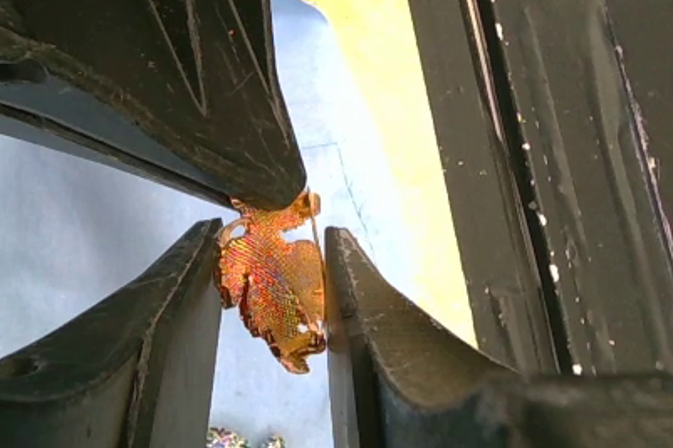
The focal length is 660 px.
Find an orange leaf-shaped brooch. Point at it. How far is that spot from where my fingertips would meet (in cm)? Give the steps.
Where the fingertips would meet: pixel (273, 239), depth ~ 14.8 cm
Orange leaf-shaped brooch: pixel (269, 296), depth ~ 13.9 cm
Ahead = object depth - fingertip depth = 13.9 - 14.8 = -0.9 cm
Right of the fingertips ~ 0.0 cm
Down from the fingertips ~ 1.1 cm
Total distance = sqrt(ahead**2 + right**2 + down**2) = sqrt((-0.9)**2 + 0.0**2 + 1.1**2) = 1.4 cm
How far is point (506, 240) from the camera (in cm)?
29.4
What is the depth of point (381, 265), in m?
0.267
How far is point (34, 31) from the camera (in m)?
0.098
